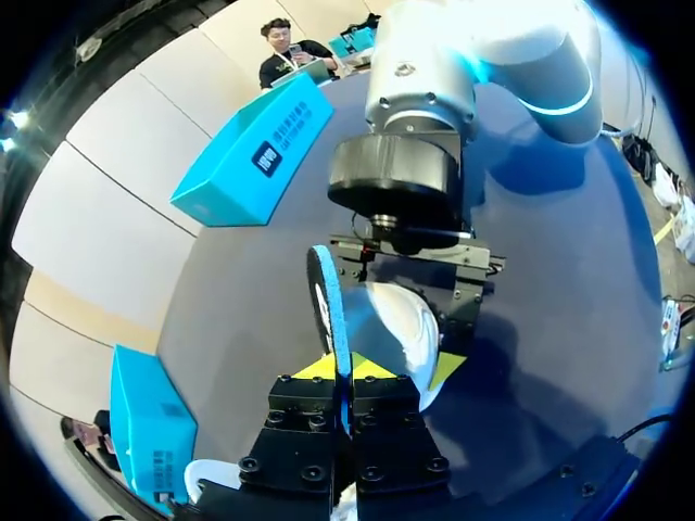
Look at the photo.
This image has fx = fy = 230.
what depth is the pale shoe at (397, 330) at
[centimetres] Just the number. 11.3
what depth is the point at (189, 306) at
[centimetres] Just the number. 43.5
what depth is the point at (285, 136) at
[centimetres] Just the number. 39.5
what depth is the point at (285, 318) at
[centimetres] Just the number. 29.2
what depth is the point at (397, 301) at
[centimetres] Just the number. 11.8
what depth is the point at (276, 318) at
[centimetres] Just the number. 29.9
